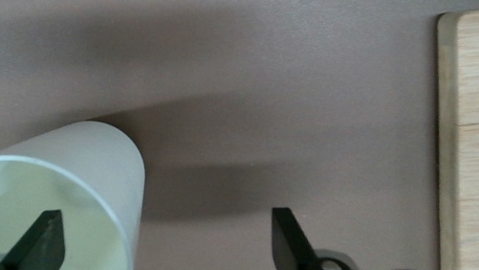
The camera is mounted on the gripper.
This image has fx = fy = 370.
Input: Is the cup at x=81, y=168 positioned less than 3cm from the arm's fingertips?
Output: No.
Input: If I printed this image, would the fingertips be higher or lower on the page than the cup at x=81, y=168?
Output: Lower.
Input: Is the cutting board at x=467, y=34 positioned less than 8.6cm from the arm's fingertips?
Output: No.
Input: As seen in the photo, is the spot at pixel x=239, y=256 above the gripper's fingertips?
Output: No.
